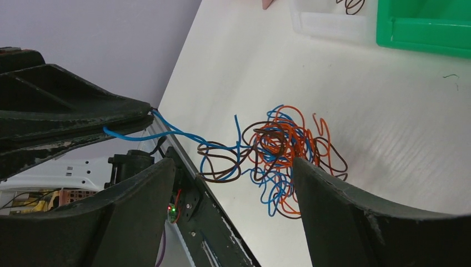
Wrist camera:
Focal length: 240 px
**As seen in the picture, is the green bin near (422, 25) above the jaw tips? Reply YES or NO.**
YES.

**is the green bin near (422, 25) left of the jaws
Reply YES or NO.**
NO

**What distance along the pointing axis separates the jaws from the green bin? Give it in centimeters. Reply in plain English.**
The approach-axis offset between the TCP and the green bin is 12.0 centimetres.

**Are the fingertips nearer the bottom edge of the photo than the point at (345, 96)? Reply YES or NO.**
YES.

